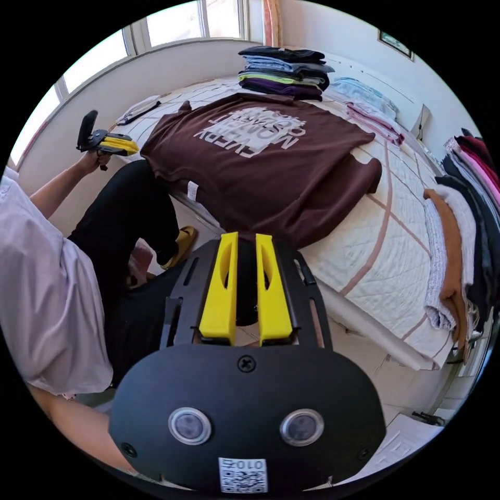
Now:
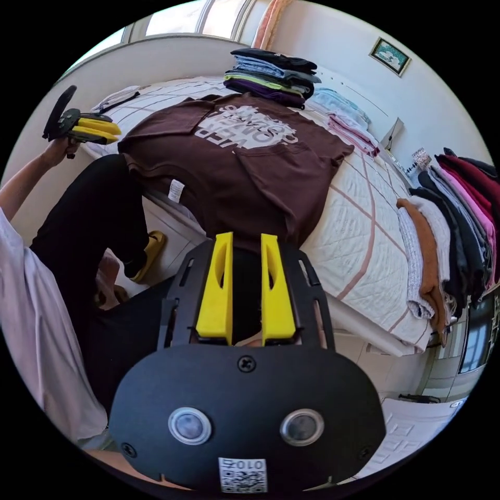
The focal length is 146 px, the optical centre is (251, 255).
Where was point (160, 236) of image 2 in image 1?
[191, 231]
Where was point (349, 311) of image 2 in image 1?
[356, 309]
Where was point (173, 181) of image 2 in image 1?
[190, 182]
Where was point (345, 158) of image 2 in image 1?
[361, 146]
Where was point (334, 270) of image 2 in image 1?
[335, 263]
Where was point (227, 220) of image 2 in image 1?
[232, 213]
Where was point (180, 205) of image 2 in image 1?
[197, 203]
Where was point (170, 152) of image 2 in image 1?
[185, 158]
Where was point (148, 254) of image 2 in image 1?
[179, 245]
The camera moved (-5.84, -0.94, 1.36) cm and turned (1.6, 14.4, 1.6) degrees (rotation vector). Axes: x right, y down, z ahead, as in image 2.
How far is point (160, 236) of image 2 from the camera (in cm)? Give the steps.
In image 1: (191, 231)
Lens distortion: too large to triangulate
Depth by eye ≈ 66.2 cm
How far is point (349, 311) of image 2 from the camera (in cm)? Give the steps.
In image 1: (356, 309)
Lens distortion: too large to triangulate
Depth by eye ≈ 24.5 cm
